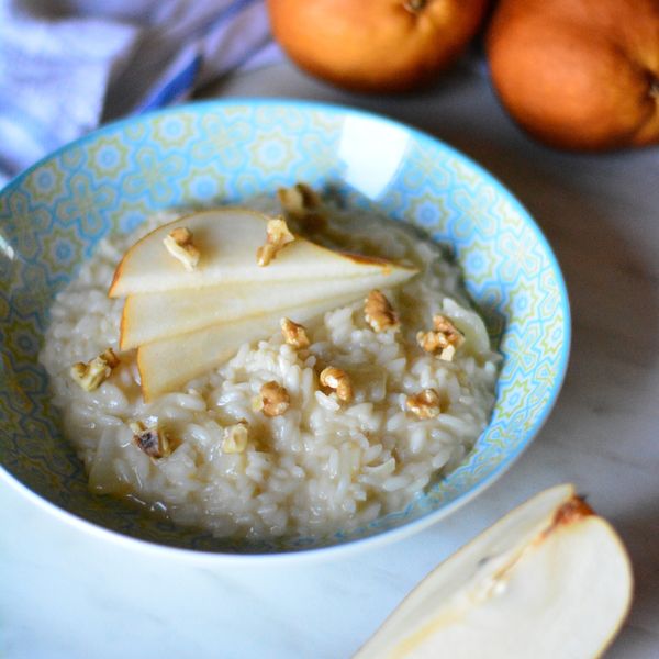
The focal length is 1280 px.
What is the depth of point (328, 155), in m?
0.439
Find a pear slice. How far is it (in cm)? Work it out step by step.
Position in the image: (233, 256)
Edge pixels: (121, 260), (411, 269)
Size in the image = sqrt((411 - 121)^2 + (269 - 260)^2) = 290 px
Physical size ≈ 8.7 cm
Distance from the camera = focal length * physical size / size in the image = 1280 * 8.7 / 290 = 38.4 cm
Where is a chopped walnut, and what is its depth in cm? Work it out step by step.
Position in the image: (95, 370)
Edge pixels: (76, 381), (116, 356)
Size in the image = sqrt((116 - 76)^2 + (381 - 356)^2) = 47 px
Physical size ≈ 1.4 cm
Distance from the camera = focal length * physical size / size in the image = 1280 * 1.4 / 47 = 38.1 cm
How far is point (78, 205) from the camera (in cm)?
42.7
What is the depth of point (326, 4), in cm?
44.0
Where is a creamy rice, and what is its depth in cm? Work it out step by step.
Position in the image: (311, 434)
Edge pixels: (64, 421), (492, 384)
Size in the image = sqrt((492 - 64)^2 + (421 - 384)^2) = 430 px
Physical size ≈ 12.3 cm
Distance from the camera = focal length * physical size / size in the image = 1280 * 12.3 / 430 = 36.6 cm
